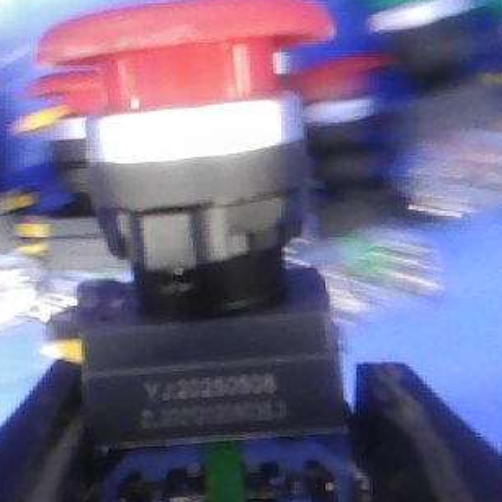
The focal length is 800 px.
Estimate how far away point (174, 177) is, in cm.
9.7
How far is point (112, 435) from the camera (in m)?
0.104
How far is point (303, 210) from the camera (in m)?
0.107
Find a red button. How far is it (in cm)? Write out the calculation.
Pixel: (185, 51)
Endpoints: (181, 1), (192, 103)
Size in pixels = sqrt((192 - 181)^2 + (103 - 1)^2) = 103 px
Physical size: about 1.2 cm
Depth = focal length * physical size / size in pixels = 800 * 1.2 / 103 = 9.3 cm
